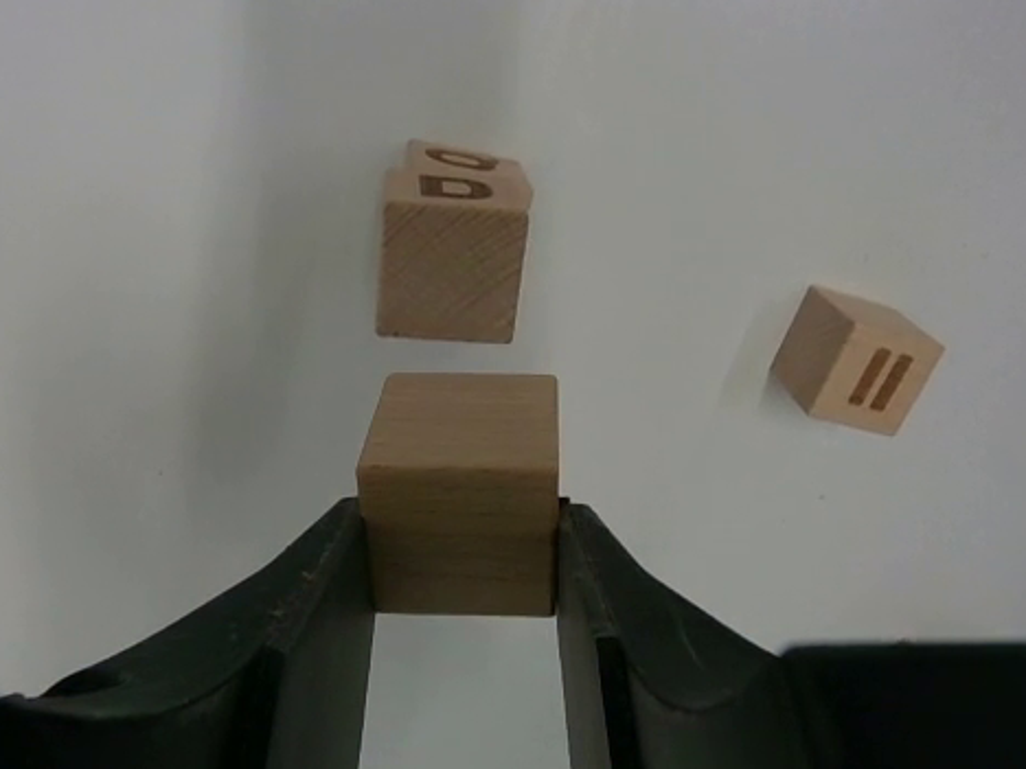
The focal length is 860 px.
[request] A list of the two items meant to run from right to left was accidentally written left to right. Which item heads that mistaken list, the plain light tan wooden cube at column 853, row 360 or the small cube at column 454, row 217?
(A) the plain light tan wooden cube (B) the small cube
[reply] (B)
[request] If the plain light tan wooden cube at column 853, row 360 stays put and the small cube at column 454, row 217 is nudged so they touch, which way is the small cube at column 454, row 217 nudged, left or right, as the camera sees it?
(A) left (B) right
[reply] (B)
